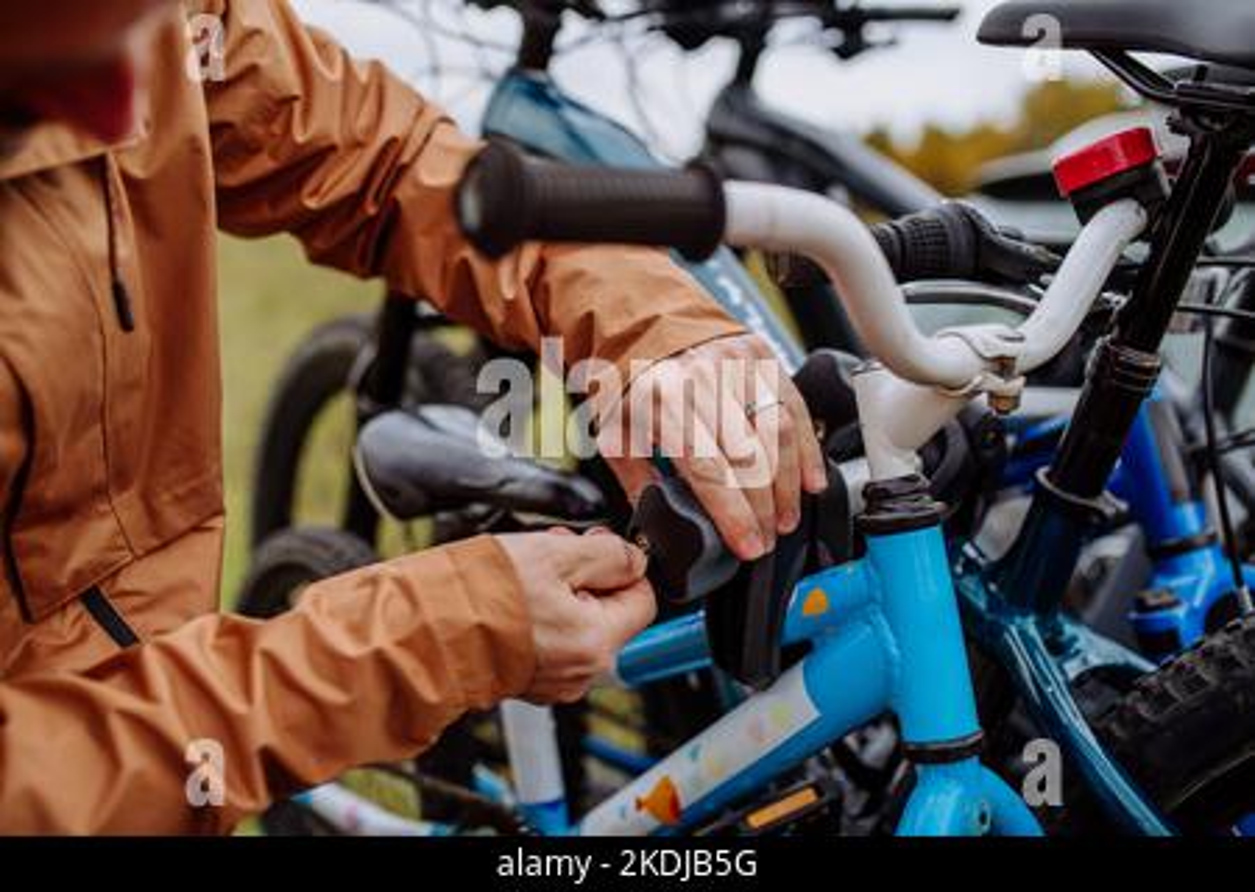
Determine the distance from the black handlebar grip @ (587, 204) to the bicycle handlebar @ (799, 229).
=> Around 11.1 centimetres, point to point.
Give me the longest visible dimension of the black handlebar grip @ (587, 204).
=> Approximately 10.6 centimetres.
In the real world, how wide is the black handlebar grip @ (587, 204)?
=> 2.9 centimetres wide.
